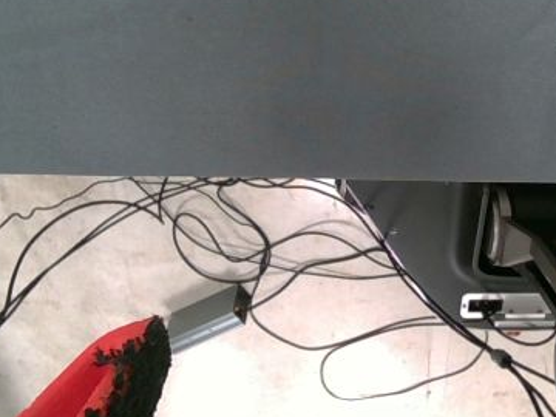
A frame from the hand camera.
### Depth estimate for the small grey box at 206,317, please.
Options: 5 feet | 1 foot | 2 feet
5 feet

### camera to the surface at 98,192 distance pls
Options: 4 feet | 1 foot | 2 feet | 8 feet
4 feet

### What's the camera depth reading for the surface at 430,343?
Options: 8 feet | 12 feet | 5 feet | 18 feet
5 feet

